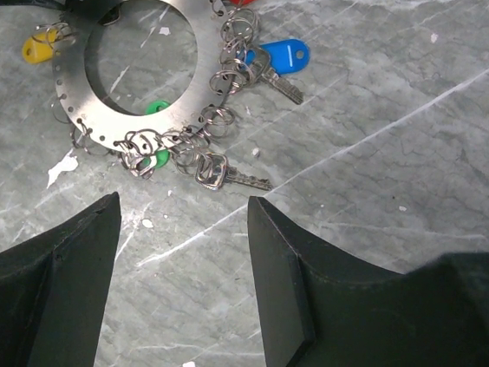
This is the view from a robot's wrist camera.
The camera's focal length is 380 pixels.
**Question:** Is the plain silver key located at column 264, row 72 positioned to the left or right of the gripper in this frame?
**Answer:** Right, I think.

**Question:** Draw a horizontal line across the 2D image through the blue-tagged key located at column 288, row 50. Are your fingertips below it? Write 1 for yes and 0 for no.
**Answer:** 1.

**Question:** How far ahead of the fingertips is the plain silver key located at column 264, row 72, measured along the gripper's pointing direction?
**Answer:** About 12.9 cm along the axis.

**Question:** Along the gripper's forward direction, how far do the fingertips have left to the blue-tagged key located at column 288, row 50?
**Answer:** 13.4 cm along the approach axis.

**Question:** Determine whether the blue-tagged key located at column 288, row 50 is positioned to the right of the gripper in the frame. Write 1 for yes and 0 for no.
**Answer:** 1

